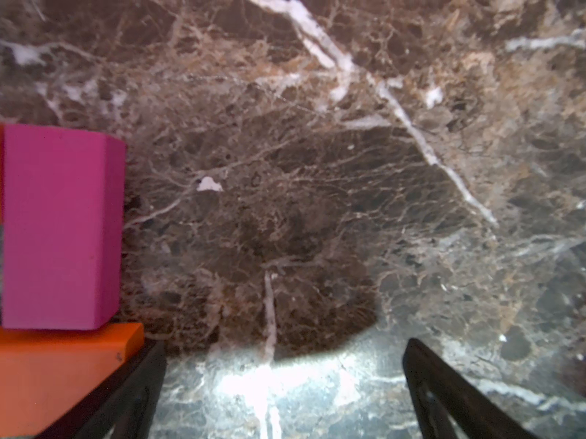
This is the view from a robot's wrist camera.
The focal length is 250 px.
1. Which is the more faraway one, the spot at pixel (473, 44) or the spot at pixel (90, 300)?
The spot at pixel (473, 44).
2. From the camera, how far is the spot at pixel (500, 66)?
4.4 inches.
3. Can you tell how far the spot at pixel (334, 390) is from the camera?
4.4 inches.
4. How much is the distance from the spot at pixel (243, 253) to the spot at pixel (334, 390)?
2.8 inches.
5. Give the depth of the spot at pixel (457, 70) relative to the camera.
4.3 inches.
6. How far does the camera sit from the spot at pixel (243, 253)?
3.9 inches.
